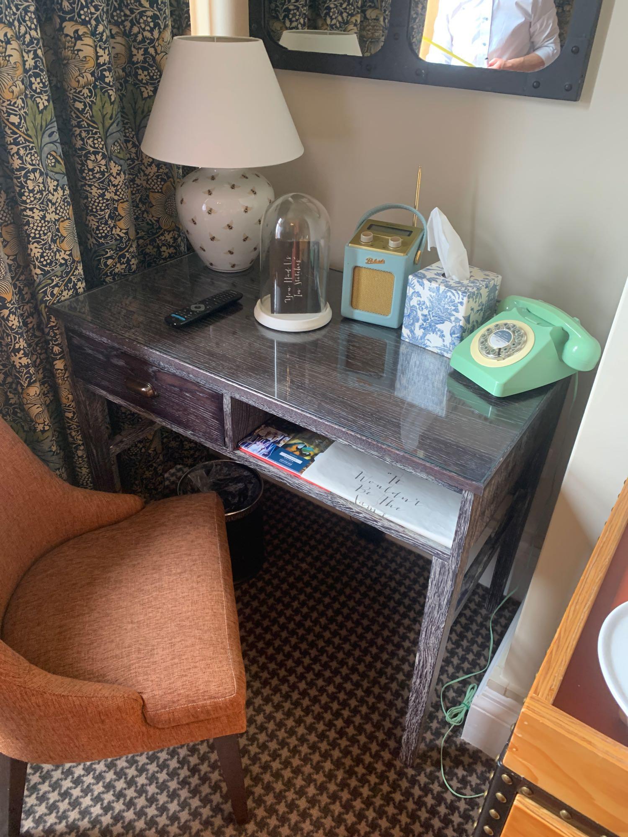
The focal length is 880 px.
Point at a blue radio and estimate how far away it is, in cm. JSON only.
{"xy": [380, 267], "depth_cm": 165.7}
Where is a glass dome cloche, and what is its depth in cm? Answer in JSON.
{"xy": [294, 265], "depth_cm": 168.6}
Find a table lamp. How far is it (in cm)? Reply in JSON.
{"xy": [223, 139], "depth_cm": 165.1}
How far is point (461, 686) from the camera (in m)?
1.861
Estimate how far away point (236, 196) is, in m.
1.802
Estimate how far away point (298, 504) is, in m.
2.330
